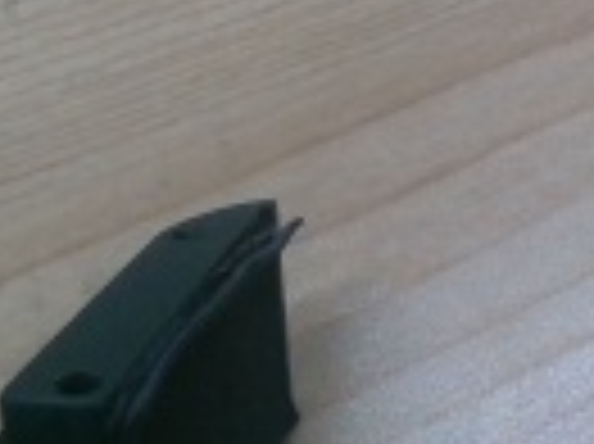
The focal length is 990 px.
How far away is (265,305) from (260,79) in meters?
0.05

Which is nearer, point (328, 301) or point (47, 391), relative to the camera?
point (47, 391)

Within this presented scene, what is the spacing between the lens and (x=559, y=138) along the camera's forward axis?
11.8 centimetres

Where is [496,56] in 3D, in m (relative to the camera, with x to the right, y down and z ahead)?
(0.026, -0.021, 0.125)

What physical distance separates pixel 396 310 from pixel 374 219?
1.2cm

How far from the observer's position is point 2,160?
0.431 ft

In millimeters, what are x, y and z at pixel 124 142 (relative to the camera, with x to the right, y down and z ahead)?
(-20, -10, 129)

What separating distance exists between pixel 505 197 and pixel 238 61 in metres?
0.04

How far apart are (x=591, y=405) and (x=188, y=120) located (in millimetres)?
61

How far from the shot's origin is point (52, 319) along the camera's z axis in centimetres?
12.0

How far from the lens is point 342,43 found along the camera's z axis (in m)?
0.13

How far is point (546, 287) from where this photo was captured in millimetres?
110

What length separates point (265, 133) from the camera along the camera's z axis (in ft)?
0.41

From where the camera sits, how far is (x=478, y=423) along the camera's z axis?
10.4 cm

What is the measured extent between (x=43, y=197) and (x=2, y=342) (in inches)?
0.73

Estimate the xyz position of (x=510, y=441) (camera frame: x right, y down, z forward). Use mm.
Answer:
(23, 23, 103)

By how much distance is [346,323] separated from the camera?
11.2cm

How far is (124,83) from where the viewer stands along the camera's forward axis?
13.4cm
